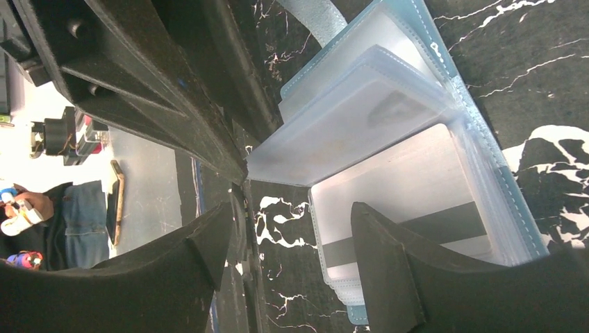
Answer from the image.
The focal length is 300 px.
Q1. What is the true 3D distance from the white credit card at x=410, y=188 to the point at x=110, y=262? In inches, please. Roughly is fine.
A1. 4 inches

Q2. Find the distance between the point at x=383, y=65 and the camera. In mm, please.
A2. 99 millimeters

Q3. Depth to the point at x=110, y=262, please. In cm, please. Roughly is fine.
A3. 8 centimeters

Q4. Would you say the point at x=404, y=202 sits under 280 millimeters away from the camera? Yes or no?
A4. yes

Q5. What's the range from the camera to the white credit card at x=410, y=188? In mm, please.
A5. 132 millimeters

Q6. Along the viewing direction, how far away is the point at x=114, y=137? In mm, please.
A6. 625 millimeters

